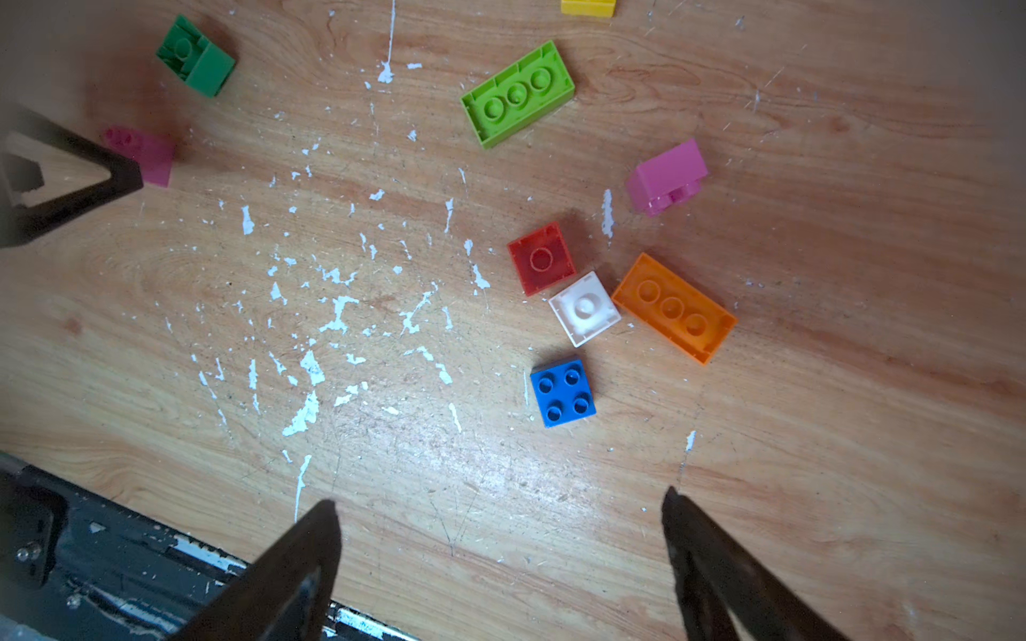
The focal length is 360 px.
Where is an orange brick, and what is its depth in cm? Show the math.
Location: (653, 292)
Edges: (626, 274), (721, 342)
Size in the image = √((721 − 626)² + (342 − 274)²) = 117 px
Physical size ≈ 6.5 cm
Distance = focal length × physical size / size in the image = 360 × 6.5 / 117 = 20.0 cm
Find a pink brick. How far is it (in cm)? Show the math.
Location: (664, 179)
Edges: (656, 156), (679, 202)
Size in the image = √((679 − 656)² + (202 − 156)²) = 51 px
Physical size ≈ 2.8 cm
Distance = focal length × physical size / size in the image = 360 × 2.8 / 51 = 19.8 cm
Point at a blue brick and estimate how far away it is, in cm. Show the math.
Location: (561, 385)
Edges: (537, 400), (588, 385)
Size in the image = √((588 − 537)² + (400 − 385)²) = 53 px
Physical size ≈ 3.2 cm
Distance = focal length × physical size / size in the image = 360 × 3.2 / 53 = 21.7 cm
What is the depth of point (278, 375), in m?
0.260
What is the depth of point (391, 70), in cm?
24.4
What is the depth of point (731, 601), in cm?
7.0
